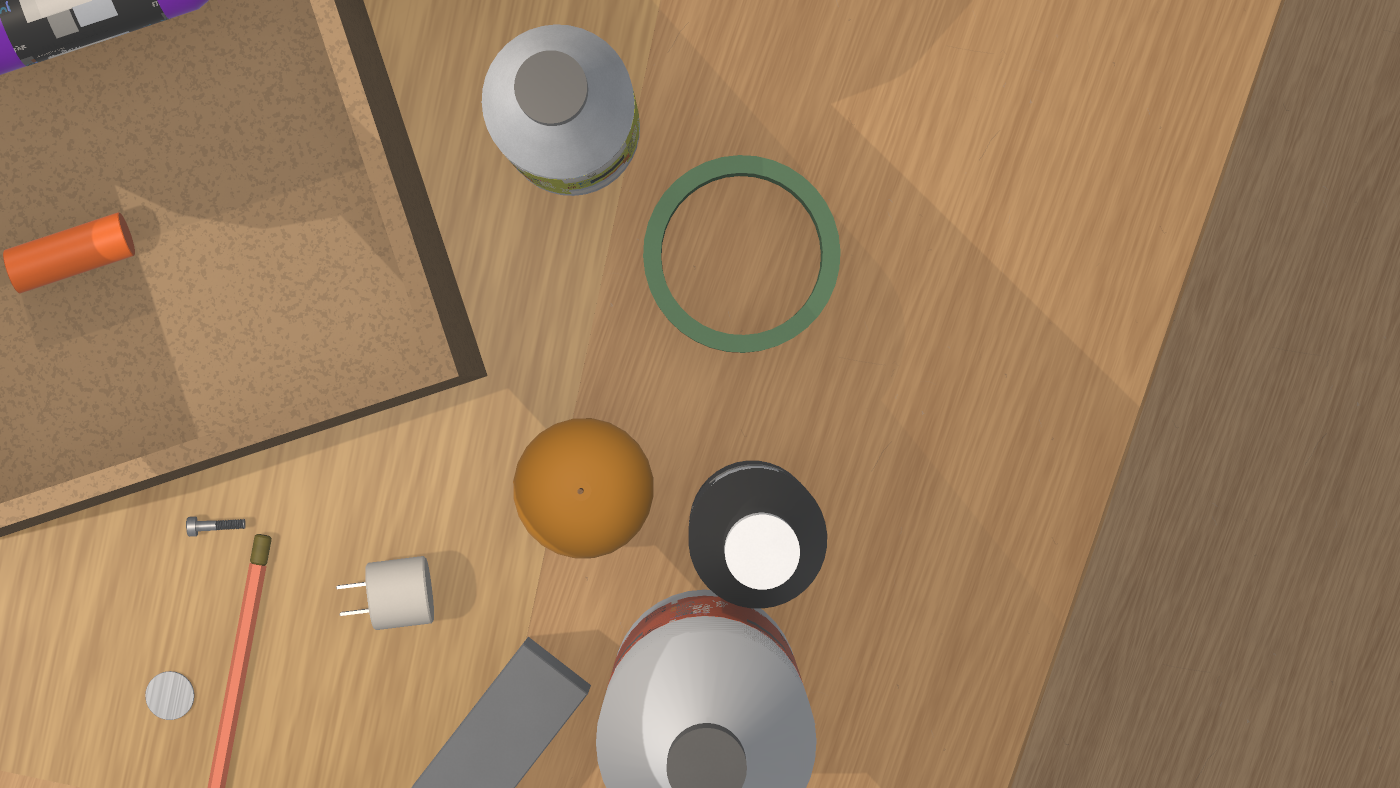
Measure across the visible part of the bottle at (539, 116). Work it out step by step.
True size ≈ 6.4 cm
Endpoints: (489, 132), (632, 89)
Size in pixels = sqrt((632 - 489)^2 + (132 - 89)^2) = 149 px
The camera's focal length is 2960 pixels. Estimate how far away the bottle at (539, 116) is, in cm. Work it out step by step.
Depth = focal length * true size / size in pixels = 2960 * 6.4 / 149 = 127.1 cm
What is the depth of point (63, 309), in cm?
141.0
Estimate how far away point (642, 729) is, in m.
1.149
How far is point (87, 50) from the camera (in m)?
1.409
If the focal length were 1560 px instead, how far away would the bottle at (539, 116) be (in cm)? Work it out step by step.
Depth = focal length * true size / size in pixels = 1560 * 6.4 / 149 = 67.0 cm
